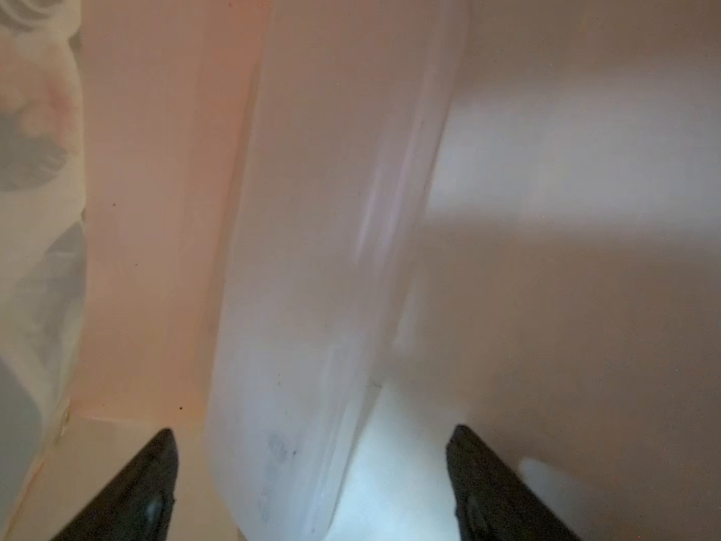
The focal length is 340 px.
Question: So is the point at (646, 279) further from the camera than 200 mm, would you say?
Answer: No

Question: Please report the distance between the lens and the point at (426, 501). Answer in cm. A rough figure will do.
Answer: ~12 cm

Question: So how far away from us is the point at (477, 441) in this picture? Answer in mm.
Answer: ~94 mm

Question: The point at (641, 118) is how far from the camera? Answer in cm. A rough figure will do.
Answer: ~8 cm

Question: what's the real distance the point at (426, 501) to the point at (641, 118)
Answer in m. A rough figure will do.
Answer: ~0.11 m

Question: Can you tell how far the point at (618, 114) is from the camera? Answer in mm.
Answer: ~78 mm

